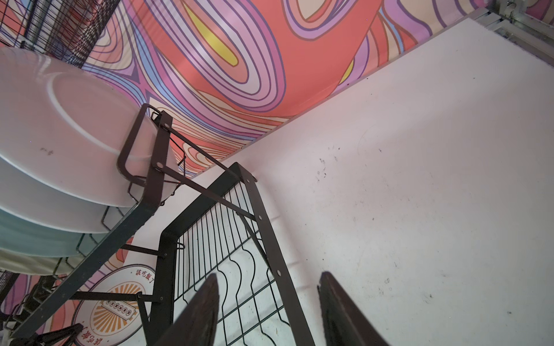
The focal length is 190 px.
Prompt: Please find the distance between the rack located at (x=239, y=248) and the gripper's fingertips.
[A] 15.0 centimetres
[B] 30.7 centimetres
Response: [B] 30.7 centimetres

